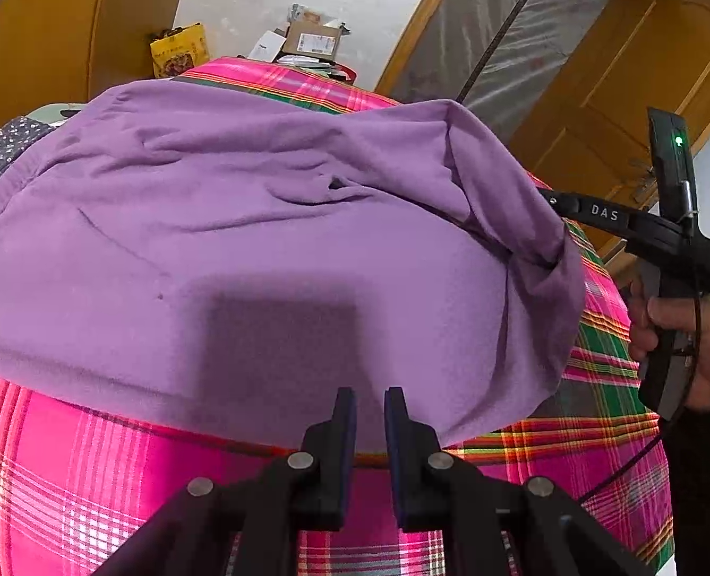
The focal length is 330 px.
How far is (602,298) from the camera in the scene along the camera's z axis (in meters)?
0.367

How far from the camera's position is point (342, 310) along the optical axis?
0.611 ft

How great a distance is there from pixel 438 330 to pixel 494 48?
1.715 metres

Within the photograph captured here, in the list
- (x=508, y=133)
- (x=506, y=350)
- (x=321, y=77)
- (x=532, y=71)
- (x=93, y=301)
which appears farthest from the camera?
(x=508, y=133)

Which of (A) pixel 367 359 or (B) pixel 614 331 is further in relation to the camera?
(B) pixel 614 331

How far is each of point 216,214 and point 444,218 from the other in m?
0.188

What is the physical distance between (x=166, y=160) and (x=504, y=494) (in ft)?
0.887

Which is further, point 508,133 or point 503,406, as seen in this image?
point 508,133

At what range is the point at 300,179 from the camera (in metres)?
0.236

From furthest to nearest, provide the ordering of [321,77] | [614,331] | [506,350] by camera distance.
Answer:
[321,77], [614,331], [506,350]

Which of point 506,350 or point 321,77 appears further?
point 321,77

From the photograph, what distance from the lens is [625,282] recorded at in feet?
2.942

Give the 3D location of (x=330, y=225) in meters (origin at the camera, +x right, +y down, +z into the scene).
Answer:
(-0.018, -0.044, 0.225)

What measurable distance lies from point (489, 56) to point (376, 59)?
646 mm

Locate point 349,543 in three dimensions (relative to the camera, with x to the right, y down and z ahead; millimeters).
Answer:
(-4, 111, 110)

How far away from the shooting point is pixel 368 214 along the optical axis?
0.807ft

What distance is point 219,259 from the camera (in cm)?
17.7

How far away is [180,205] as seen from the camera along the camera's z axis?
186 millimetres

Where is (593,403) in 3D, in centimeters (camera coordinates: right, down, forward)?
(21.9, 10.3, 22.5)

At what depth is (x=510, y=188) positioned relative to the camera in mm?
237

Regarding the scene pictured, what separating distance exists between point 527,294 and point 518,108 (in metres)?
1.743

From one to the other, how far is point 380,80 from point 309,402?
1388 millimetres

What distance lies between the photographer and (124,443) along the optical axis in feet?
0.333
